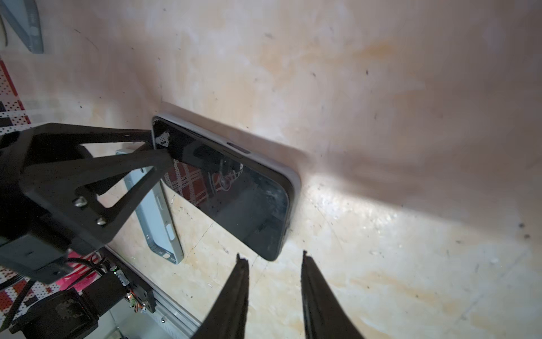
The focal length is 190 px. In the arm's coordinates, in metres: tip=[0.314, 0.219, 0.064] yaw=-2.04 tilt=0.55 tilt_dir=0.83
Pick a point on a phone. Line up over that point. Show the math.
Phone: pixel (243, 188)
Spot straight below the gripper: (308, 218)
Offset right in the image ~ -0.043 m
Offset up in the image ~ 0.020 m
Image right, in the arm's axes = (cos(yaw), sin(yaw)) = (cos(-2.04), sin(-2.04)) = (-0.452, -0.892)
Image up, in the arm's axes = (-sin(yaw), cos(yaw)) = (0.892, -0.452)
Move = offset right * image right + offset up * image up = -0.043 * (-0.452, -0.892) + 0.020 * (0.892, -0.452) = (0.037, 0.029) m
Goal = tip + move = (0.314, 0.219) + (0.037, 0.029) = (0.351, 0.248) m
Distance to move = sqrt(0.037**2 + 0.029**2) = 0.047 m
Lined up before the move (within 0.02 m)? 0.047 >= 0.02, so no
